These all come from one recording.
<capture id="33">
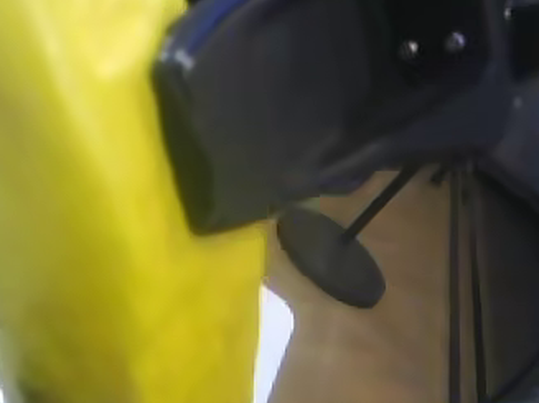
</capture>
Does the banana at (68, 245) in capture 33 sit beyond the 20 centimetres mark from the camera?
no

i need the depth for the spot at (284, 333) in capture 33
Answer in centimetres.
76.5

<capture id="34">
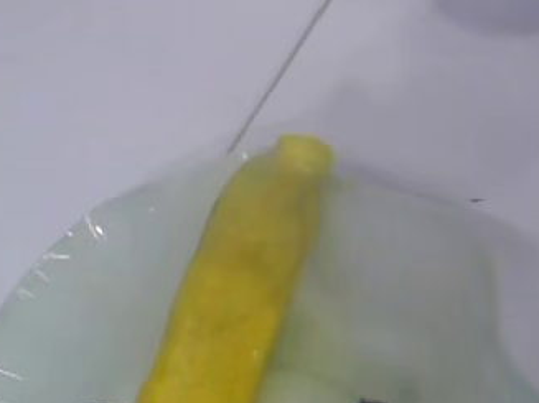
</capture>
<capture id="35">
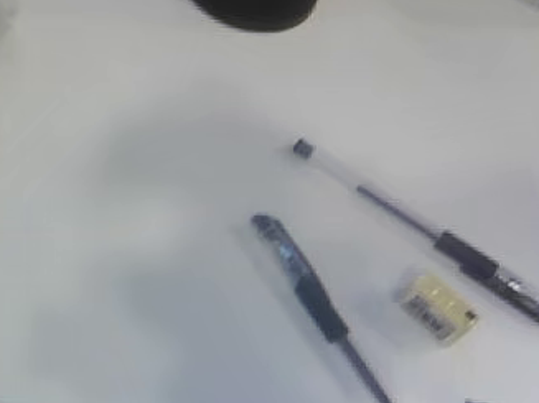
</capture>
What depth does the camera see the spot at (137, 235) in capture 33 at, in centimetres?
9.6

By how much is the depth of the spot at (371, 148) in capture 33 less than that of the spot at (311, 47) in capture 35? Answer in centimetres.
31.5

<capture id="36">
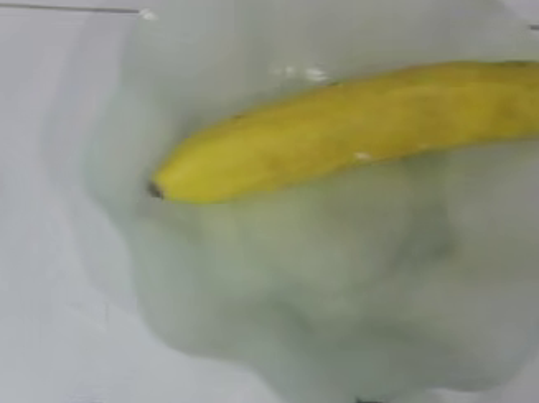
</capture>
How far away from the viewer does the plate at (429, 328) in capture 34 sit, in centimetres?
27.8

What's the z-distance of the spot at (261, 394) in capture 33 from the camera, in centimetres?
67.0

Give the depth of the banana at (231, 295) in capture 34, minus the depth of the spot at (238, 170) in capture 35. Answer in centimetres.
-12.2

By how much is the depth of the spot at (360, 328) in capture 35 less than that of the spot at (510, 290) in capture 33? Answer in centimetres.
258.8

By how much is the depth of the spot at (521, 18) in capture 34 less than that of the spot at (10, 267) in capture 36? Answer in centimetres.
5.7

